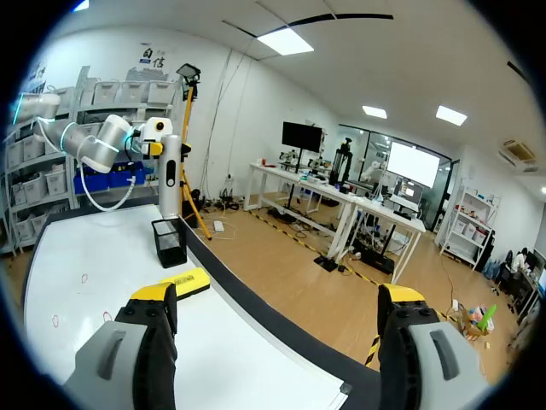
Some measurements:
distance camera to the surface at (357, 295): 1.43 m
distance camera to the surface at (308, 229): 2.61 m
distance camera to the surface at (261, 354): 0.23 m
distance camera to the surface at (203, 137): 2.39 m
distance camera to the surface at (242, 114): 2.75 m
